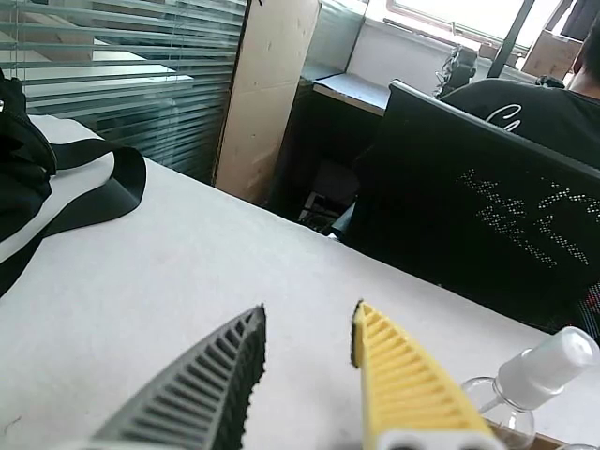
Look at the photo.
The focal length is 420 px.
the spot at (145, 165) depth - 54 cm
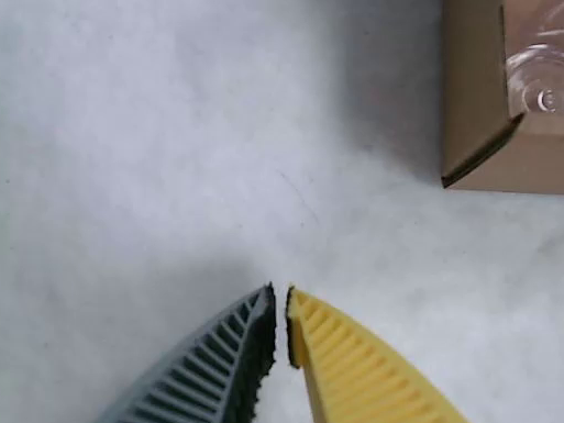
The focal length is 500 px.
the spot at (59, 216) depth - 16 cm
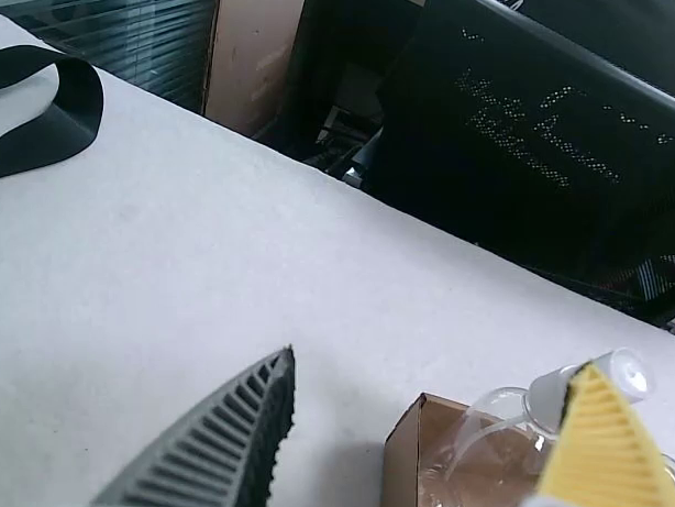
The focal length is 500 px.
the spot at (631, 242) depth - 59 cm
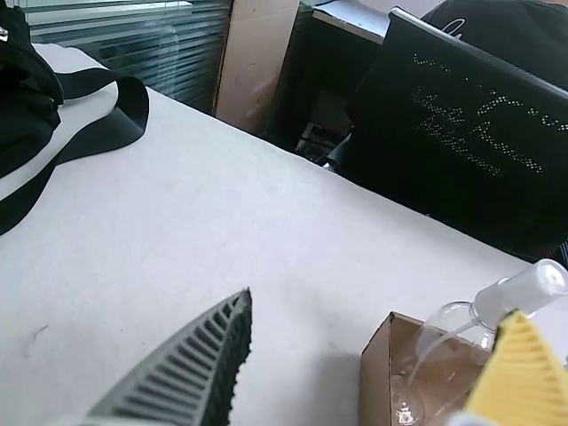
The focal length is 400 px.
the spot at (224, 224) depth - 40 cm
